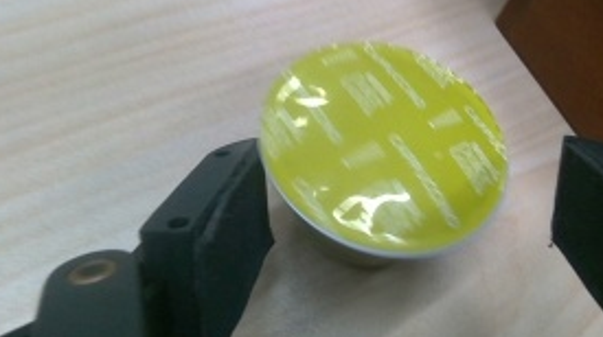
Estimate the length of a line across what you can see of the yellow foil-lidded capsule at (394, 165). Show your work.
Physical span ≈ 4.6 cm
Endpoints: (311, 53), (453, 244)
Apparent span = √((453 − 311)² + (244 − 53)²) = 238 px
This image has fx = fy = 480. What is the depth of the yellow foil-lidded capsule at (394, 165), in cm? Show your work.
Distance = focal length × physical span ÷ apparent span = 480 × 4.6 ÷ 238 = 9.3 cm
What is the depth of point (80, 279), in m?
0.06
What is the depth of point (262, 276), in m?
0.12
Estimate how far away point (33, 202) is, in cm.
11.4
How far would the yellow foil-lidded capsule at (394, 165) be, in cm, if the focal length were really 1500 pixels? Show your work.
Distance = focal length × physical span ÷ apparent span = 1500 × 4.6 ÷ 238 = 29.0 cm
